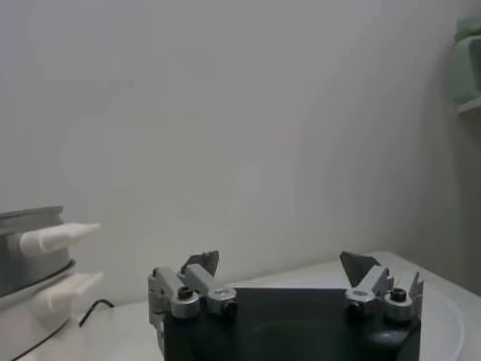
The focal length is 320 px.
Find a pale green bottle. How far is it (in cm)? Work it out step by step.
Pixel: (476, 73)
Opposite edges: (465, 18), (480, 96)
Span in the image = √((480 - 465)² + (96 - 18)²) = 79 px
Actual span ≈ 18.2 cm
Distance from the camera = focal length × actual span / span in the image = 320 × 18.2 / 79 = 73.7 cm
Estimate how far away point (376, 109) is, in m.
0.718
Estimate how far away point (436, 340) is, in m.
0.324
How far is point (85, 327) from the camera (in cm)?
59.7
